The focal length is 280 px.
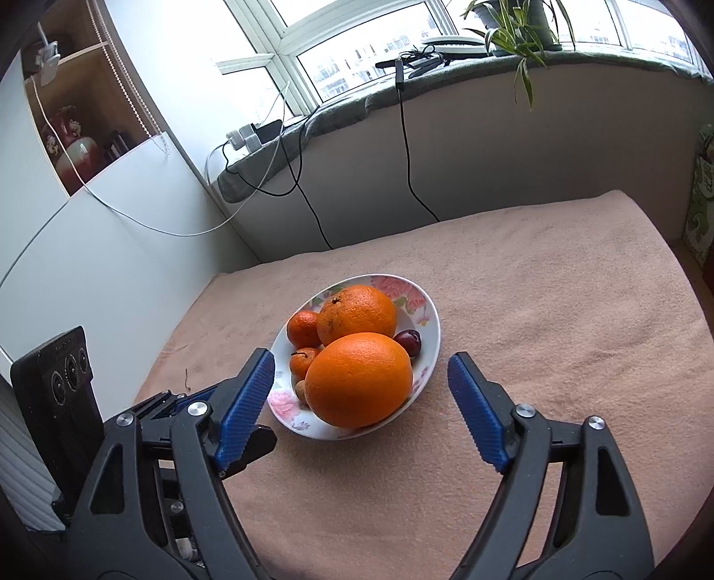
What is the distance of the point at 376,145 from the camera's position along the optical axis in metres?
0.433

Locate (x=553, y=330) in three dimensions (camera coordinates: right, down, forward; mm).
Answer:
(162, 41, 185)

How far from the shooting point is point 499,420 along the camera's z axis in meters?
0.067

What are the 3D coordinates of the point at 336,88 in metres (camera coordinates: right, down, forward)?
(-0.103, -0.889, 1.036)

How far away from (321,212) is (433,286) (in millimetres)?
349

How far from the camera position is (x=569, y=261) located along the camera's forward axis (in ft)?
0.719

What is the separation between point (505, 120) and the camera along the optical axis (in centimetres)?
34.0

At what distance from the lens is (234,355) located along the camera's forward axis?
0.359m

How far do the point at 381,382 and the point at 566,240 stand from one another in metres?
0.253

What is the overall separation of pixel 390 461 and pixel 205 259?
0.615 metres

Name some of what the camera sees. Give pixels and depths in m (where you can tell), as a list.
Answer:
- plate (431, 321): 0.222 m
- dark plum (407, 341)

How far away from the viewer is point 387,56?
2.896ft

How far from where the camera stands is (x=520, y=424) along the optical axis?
6.4 centimetres

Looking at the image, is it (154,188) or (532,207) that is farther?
(154,188)

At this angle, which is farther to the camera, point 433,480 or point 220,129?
point 220,129

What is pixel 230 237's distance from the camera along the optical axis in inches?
26.50

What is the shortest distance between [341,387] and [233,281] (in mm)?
466

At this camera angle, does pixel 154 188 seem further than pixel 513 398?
Yes
